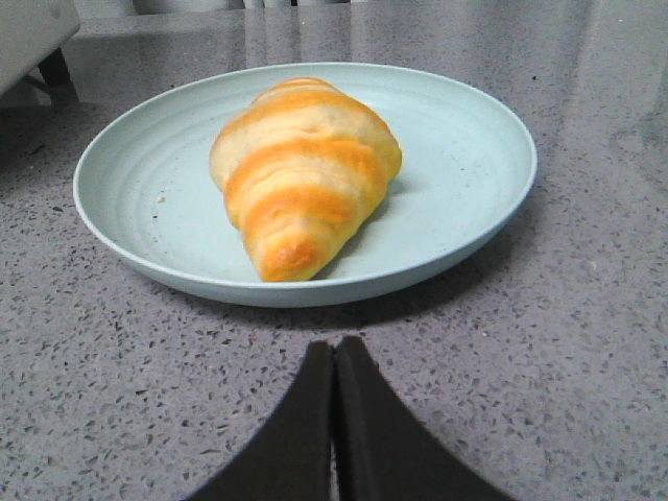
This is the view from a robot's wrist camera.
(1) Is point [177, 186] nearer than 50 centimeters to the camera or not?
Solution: Yes
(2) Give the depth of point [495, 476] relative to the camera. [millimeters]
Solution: 139 millimeters.
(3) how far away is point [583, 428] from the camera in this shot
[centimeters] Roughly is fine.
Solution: It's 15 centimeters away.
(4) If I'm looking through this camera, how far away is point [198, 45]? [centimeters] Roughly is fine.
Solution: That's 44 centimeters.
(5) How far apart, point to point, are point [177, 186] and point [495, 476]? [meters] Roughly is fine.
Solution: ~0.19 meters
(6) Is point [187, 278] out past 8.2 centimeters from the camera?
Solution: Yes
